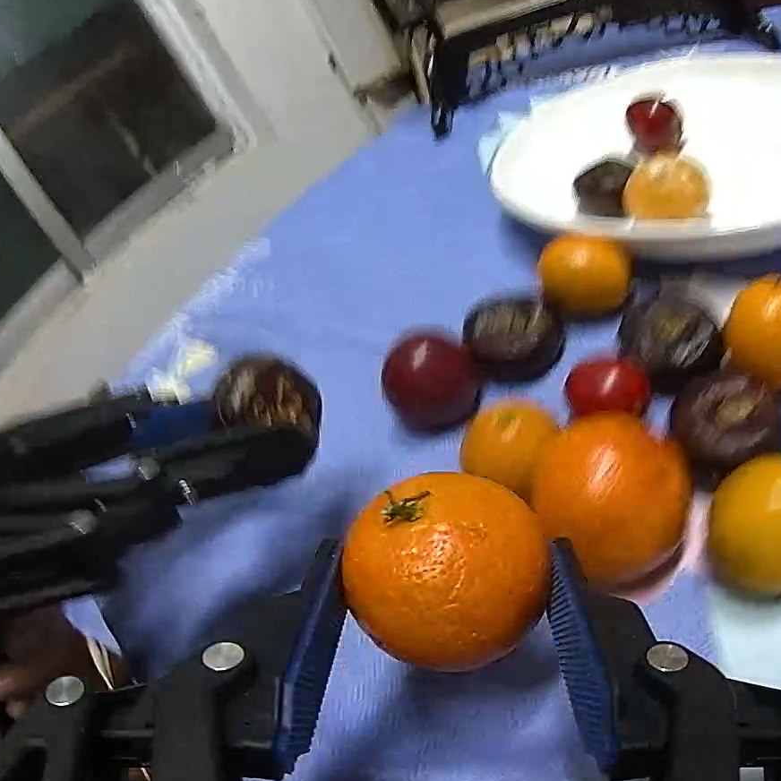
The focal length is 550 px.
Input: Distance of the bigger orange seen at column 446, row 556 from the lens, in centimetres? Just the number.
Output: 10.2
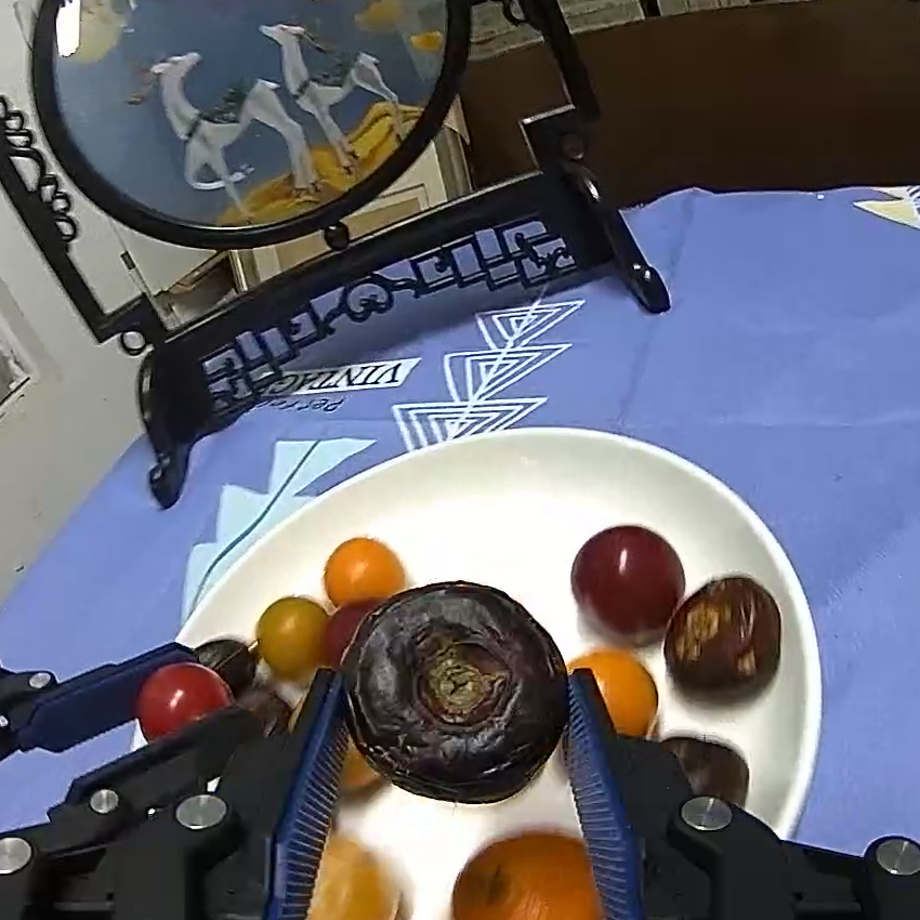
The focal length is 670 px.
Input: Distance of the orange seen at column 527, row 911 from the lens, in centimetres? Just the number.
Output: 14.3
